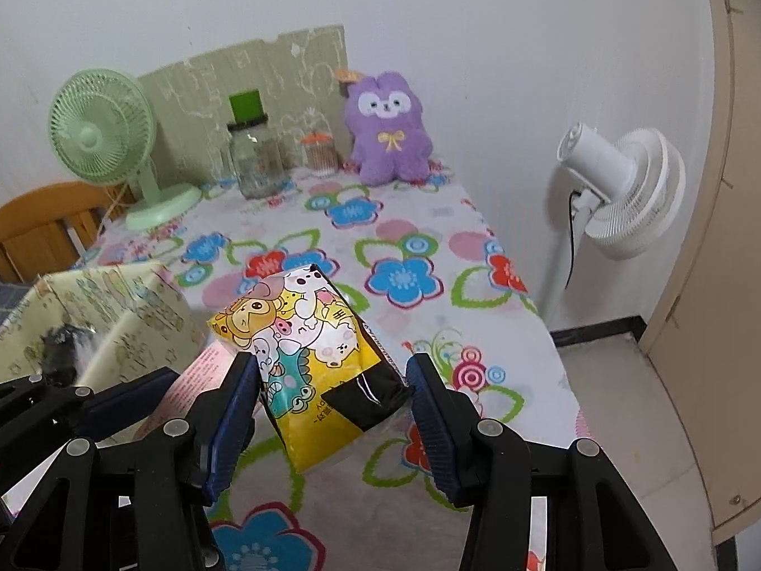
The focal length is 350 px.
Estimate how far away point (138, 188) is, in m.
0.731
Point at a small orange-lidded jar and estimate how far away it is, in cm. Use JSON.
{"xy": [319, 151], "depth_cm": 58.9}
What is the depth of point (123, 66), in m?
0.549
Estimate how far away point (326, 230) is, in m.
0.458
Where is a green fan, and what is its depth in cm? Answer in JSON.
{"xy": [103, 128], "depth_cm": 42.3}
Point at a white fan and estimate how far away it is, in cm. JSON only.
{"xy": [621, 187], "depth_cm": 46.1}
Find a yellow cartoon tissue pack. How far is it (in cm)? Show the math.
Location: (313, 355)
Endpoints: (262, 388), (362, 327)
Size in pixels = √((362 - 262)² + (388 - 327)²) = 117 px
Physical size ≈ 4.0 cm
Distance from the camera = focal length × physical size / size in pixels = 350 × 4.0 / 117 = 12.0 cm
